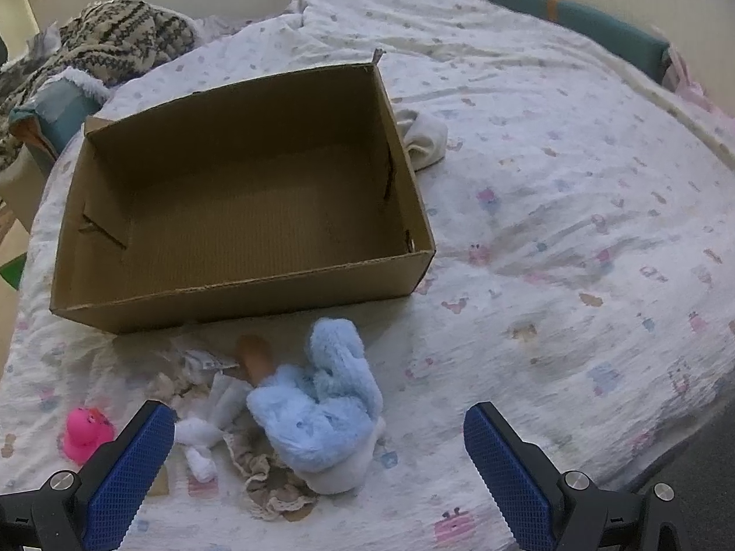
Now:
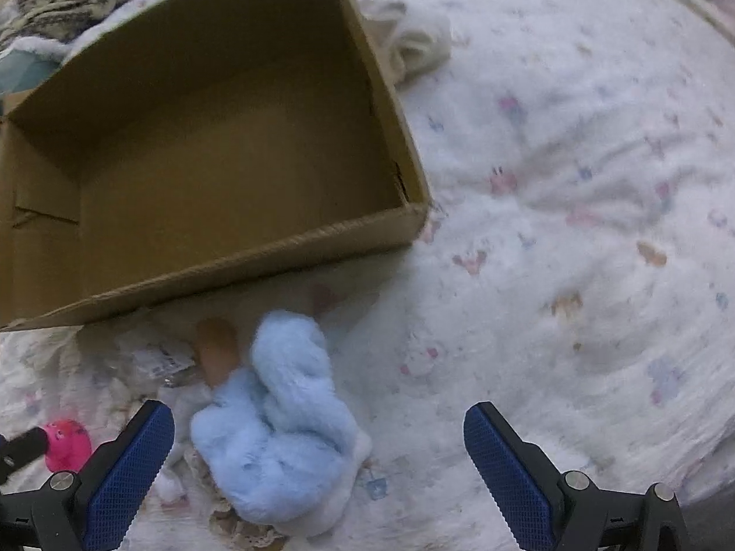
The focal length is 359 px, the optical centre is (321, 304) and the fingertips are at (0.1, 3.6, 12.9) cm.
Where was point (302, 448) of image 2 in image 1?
[346, 405]
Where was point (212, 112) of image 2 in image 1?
[256, 180]
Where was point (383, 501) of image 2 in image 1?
[395, 468]
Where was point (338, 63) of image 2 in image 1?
[363, 154]
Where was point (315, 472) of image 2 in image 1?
[354, 424]
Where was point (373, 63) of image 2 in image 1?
[399, 151]
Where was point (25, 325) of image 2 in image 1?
[84, 311]
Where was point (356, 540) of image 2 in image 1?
[375, 498]
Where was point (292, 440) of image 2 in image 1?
[338, 400]
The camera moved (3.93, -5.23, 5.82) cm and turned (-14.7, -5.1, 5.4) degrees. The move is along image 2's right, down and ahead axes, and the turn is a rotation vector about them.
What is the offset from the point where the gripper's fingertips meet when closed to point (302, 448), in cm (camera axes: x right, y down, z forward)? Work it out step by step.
Match in image 1: (346, 405)
Lens distortion: small
Without the rotation = (346, 405) rotated by (14.7, 5.1, -5.4) degrees = (382, 307)
Disparity in y = 307 - 448 = -141 px
Pixels from centre = 307 - 304 = 3 px
Depth = (focal length · move down - pixels from centre · move ahead) / disparity = (359 · (-5.23) - 3 · 5.82) / (-141) = (-1877.57 - 17.46) / (-141) = -1895.03 / (-141) = 13.4 cm
Right of the camera ≈ -0.7 cm
Down from the camera ≈ 5.7 cm
Offset = (right, down, depth) - fingertips = (-0.7, 5.7, 13.4) - (0.1, 3.6, 12.9) = (-0.8, 2.1, 0.5) cm
Between the fingers? no
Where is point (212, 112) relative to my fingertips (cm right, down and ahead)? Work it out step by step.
Match in image 1: (256, 180)
Lens distortion: too large to triangulate
Depth by eye ≈ 24.7 cm
Right of the camera ≈ -8.6 cm
Down from the camera ≈ -15.3 cm
Offset = (right, down, depth) - fingertips = (-8.6, -15.3, 24.7) - (0.1, 3.6, 12.9) = (-8.7, -18.9, 11.8) cm
Between the fingers? no
